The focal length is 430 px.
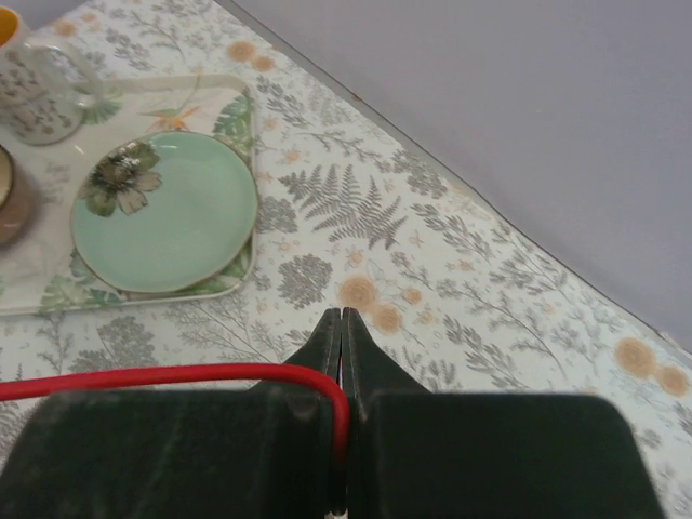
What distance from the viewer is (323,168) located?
515 millimetres

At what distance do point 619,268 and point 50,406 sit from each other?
0.51m

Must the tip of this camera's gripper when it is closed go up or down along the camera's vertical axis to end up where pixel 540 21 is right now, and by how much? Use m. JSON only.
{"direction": "up", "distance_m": 0.214}

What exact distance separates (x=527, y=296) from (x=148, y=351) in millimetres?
400

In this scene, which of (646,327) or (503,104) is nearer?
(503,104)

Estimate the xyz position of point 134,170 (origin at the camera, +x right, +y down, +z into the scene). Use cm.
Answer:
(-24.5, -10.9, 48.7)

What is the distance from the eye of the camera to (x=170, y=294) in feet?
1.46

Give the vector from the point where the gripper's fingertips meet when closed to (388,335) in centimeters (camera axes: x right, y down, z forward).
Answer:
(4.5, 5.4, 28.9)

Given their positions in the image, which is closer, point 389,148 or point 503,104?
point 503,104

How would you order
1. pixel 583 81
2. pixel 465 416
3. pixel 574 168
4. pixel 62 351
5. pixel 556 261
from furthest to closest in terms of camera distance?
pixel 556 261
pixel 62 351
pixel 574 168
pixel 583 81
pixel 465 416

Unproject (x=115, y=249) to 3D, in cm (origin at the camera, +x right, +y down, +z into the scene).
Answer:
(-24.7, -1.6, 45.1)

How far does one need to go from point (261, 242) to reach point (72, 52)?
0.28m

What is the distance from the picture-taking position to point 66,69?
0.56 metres

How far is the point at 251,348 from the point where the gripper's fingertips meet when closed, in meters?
0.30

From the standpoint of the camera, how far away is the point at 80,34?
597 millimetres

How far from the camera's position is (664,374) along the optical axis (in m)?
0.43

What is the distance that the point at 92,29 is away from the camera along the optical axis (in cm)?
60.0

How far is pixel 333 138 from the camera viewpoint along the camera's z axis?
532 mm

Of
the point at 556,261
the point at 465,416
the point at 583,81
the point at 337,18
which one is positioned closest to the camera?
the point at 465,416

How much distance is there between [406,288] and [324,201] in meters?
0.14

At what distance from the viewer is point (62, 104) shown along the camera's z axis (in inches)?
19.10

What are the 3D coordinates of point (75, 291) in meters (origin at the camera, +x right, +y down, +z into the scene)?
(-0.287, 0.029, 0.445)

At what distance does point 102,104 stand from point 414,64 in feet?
1.30

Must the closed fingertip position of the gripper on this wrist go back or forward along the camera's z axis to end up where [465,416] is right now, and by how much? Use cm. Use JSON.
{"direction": "back", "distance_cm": 11.7}

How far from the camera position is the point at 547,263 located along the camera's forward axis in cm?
47.1

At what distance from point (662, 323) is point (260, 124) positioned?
512 millimetres
